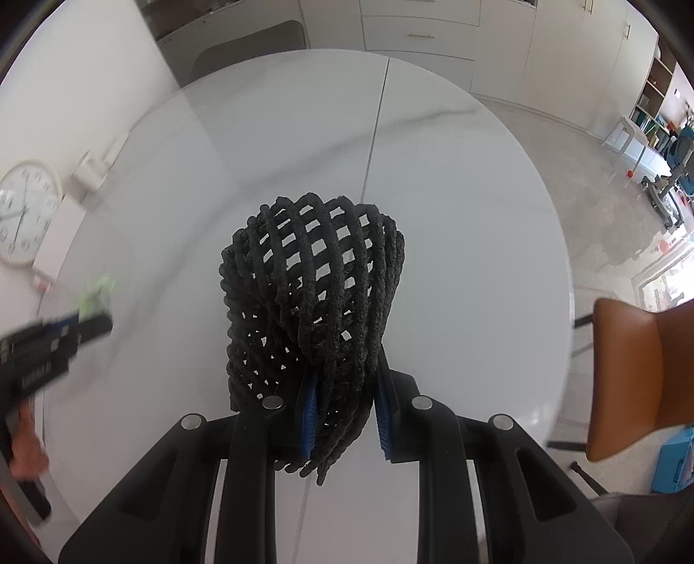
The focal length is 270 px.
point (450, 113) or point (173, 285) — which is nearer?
point (173, 285)

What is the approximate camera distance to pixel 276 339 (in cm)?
10.1

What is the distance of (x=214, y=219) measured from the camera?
29.3 cm

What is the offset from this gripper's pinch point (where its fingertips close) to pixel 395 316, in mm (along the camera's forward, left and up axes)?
(90, -40, 11)

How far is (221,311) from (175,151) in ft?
1.26

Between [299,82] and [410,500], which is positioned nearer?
[410,500]

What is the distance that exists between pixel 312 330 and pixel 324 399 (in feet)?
0.09

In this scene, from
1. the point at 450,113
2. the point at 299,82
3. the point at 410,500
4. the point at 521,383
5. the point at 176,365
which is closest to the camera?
the point at 410,500

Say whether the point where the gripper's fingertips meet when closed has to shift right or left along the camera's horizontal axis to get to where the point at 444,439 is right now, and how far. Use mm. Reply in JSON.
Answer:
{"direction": "right", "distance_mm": 23}

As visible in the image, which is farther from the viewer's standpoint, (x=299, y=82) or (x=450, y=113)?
(x=299, y=82)

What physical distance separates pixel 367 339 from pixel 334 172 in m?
0.25

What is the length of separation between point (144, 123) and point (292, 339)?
36.60 inches

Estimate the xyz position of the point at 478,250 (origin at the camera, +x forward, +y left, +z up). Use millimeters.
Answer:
(233, -127, 34)

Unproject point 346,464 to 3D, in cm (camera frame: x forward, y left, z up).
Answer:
(17.7, 0.0, -14.1)

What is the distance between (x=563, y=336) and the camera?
0.614 feet

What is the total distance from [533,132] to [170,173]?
6.736ft

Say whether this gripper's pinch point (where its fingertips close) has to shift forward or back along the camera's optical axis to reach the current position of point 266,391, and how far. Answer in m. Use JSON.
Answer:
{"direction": "back", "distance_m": 0.023}

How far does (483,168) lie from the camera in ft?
0.89

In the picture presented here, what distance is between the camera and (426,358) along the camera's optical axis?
0.20 m

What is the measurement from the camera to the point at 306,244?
8.9 centimetres

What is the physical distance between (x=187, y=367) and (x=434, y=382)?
0.758ft

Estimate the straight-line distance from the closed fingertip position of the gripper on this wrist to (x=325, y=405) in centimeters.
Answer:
3.8

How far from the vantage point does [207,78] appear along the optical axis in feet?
1.91

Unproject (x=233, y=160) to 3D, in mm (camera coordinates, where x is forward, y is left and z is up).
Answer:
(337, 165, 183)

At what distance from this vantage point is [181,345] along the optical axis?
0.23 metres

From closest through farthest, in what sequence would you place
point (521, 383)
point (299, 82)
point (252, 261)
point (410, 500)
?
point (252, 261) → point (410, 500) → point (521, 383) → point (299, 82)

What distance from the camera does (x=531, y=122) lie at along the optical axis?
4.400 ft
